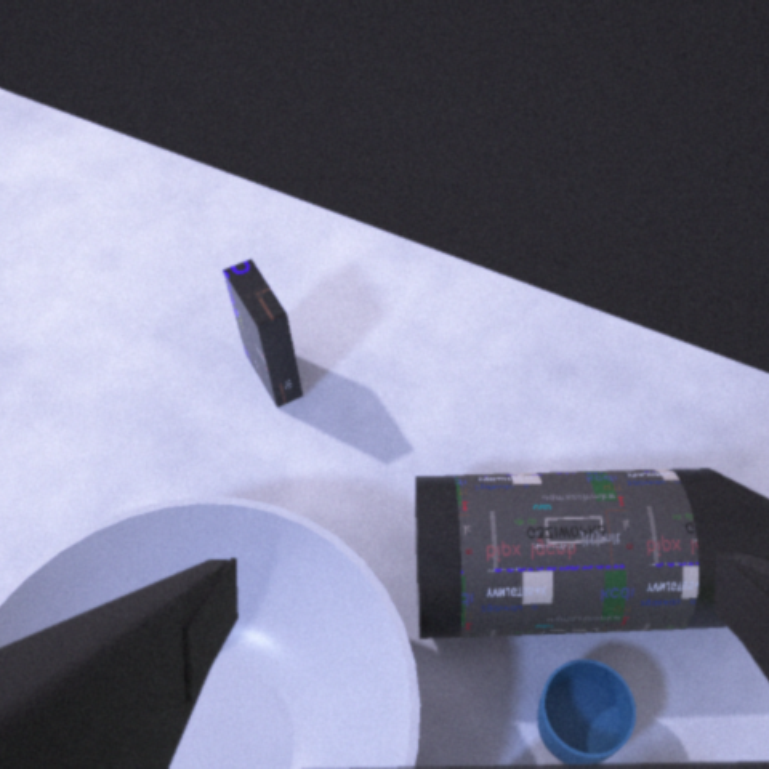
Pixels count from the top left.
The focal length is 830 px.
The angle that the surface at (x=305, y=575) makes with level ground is 59 deg.
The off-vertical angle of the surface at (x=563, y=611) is 23 deg.
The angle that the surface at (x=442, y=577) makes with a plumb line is 52 deg.
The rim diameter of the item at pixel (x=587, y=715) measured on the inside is 32 mm.
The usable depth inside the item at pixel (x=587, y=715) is 18 mm.
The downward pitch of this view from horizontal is 55 deg.
